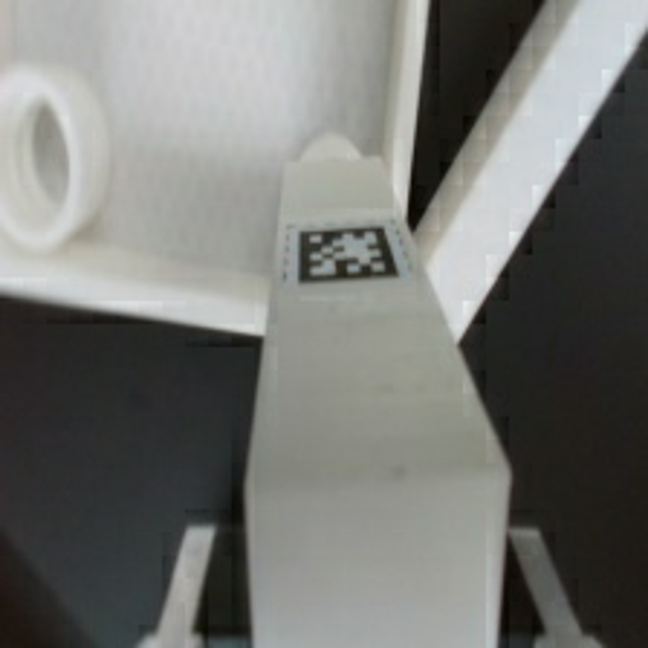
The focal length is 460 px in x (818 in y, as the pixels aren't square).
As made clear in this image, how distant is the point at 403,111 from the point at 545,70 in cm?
4.7

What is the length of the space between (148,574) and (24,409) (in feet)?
0.215

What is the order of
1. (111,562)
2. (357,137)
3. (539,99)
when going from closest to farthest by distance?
(539,99) → (357,137) → (111,562)

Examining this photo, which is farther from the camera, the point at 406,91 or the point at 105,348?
the point at 105,348

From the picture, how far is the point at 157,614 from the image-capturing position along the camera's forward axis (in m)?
0.210

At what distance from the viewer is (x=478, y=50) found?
0.179 metres

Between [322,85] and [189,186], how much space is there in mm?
57

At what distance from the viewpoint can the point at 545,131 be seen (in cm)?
15.6

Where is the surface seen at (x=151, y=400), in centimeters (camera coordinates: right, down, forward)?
(-7.5, 2.0, 19.5)

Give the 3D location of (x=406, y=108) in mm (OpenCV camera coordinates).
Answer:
(27, -41, 157)

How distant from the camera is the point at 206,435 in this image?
0.650 ft

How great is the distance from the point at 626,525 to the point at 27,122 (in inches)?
10.51

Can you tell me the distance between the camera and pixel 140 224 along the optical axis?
182 millimetres

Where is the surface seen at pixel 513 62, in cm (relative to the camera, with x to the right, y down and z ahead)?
(7.2, -5.6, 17.8)

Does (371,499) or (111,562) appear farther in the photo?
(111,562)

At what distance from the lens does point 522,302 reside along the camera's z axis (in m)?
0.195

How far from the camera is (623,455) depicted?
0.679ft

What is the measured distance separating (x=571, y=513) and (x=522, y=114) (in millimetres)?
115

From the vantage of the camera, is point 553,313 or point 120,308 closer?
point 120,308

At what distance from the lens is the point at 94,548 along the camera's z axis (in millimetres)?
204

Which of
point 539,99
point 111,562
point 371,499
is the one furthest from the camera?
point 111,562

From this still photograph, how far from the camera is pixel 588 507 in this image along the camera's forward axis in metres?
0.210
